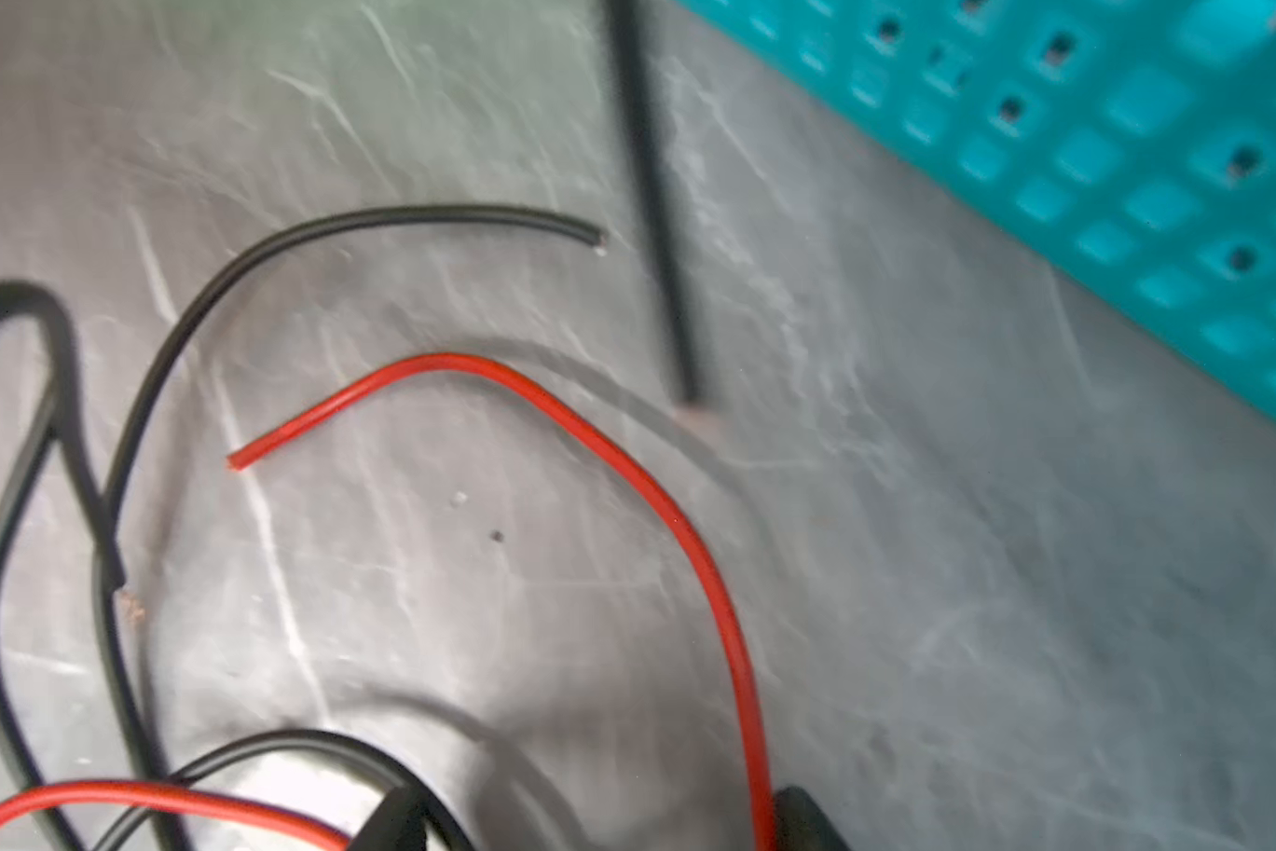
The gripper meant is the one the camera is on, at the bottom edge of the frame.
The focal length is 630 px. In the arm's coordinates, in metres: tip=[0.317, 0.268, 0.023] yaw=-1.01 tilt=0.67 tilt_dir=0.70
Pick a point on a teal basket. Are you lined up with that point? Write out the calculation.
Teal basket: at (1222, 104)
Where the gripper would land if lowered straight down: (621, 801)
Error right in the picture ~ 0.067 m
Error up in the picture ~ 0.079 m
Picture right, in the arm's axes = (cos(yaw), sin(yaw)) = (cos(-1.01), sin(-1.01)) = (0.532, -0.847)
Picture up, in the arm's axes = (-sin(yaw), cos(yaw)) = (0.847, 0.532)
Move = error right * picture right + error up * picture up = 0.067 * (0.532, -0.847) + 0.079 * (0.847, 0.532) = (0.103, -0.015) m
Target = tip + move = (0.317, 0.268) + (0.103, -0.015) = (0.420, 0.253) m
Length of the move = sqrt(0.103**2 + (-0.015)**2) = 0.104 m
Lined up (within 0.02 m)? 0.104 >= 0.02, so no
